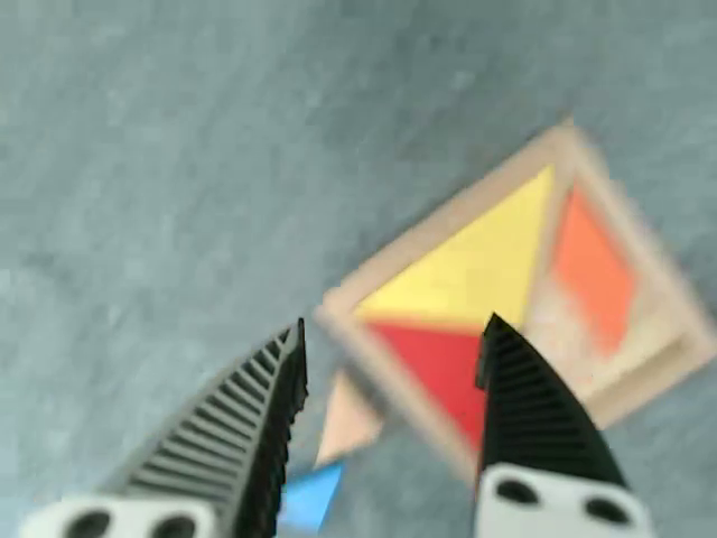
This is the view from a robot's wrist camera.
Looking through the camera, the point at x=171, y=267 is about 8 inches away.
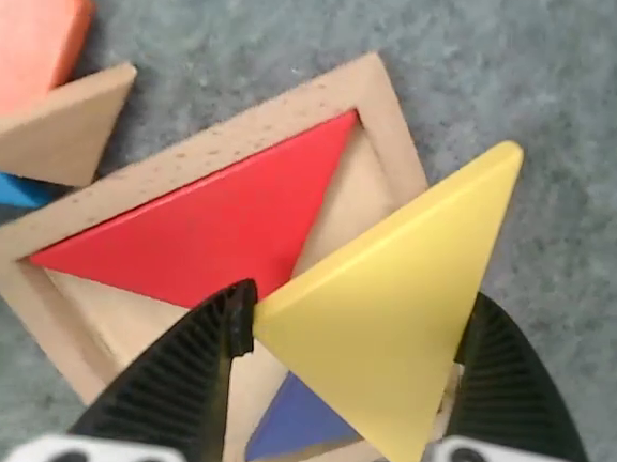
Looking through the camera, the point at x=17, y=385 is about 6 inches away.
